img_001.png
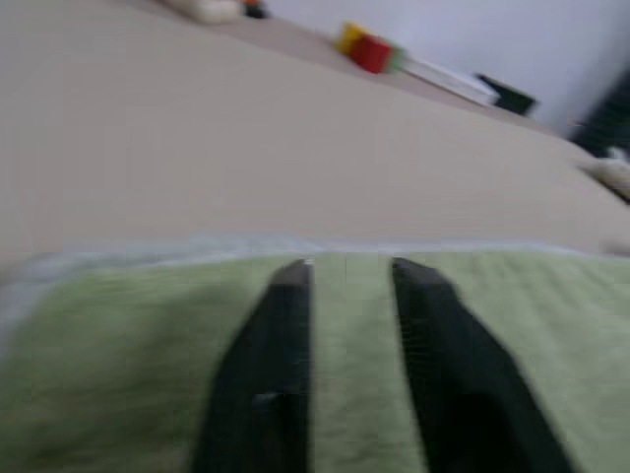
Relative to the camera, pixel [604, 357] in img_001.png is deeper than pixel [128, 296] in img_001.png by 3.2 inches.
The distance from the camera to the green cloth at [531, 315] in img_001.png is 7.3 inches.
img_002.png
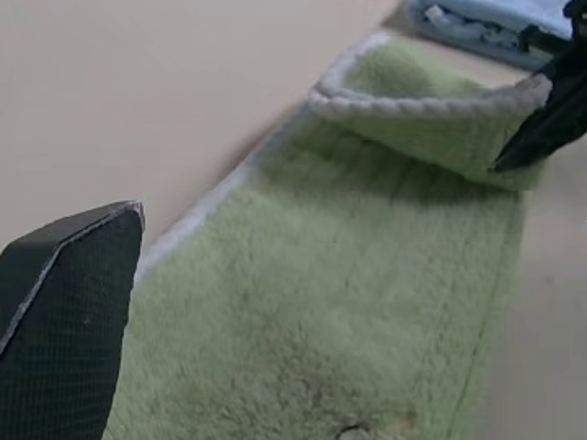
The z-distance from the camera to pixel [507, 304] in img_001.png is 7.3 inches.
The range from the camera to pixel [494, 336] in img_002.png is 8.9 inches.
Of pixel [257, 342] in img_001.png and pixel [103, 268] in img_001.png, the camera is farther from pixel [103, 268] in img_001.png.
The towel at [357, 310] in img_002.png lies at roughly 8.7 inches from the camera.
